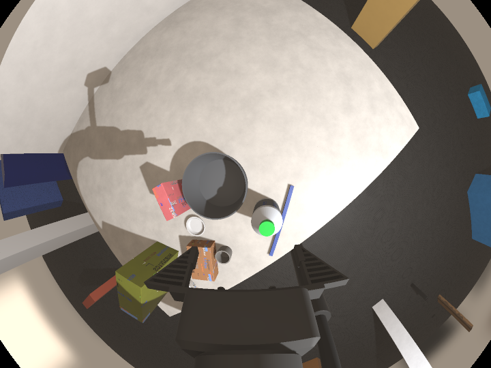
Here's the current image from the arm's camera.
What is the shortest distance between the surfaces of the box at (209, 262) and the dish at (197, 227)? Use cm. about 1.7 cm
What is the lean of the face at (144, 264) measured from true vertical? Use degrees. about 0 deg
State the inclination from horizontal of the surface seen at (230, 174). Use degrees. about 0 deg
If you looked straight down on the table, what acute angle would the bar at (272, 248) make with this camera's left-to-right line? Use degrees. about 76 deg
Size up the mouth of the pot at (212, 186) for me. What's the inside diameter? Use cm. about 14.8 cm
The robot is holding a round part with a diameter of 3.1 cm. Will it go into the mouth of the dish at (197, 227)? yes
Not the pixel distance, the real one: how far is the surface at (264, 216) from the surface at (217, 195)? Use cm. about 17.2 cm
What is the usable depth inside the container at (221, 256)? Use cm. about 3.3 cm
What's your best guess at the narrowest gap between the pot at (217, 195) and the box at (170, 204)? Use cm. about 1.2 cm
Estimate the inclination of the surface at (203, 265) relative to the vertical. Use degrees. about 90 deg
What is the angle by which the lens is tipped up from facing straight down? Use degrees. about 9 deg
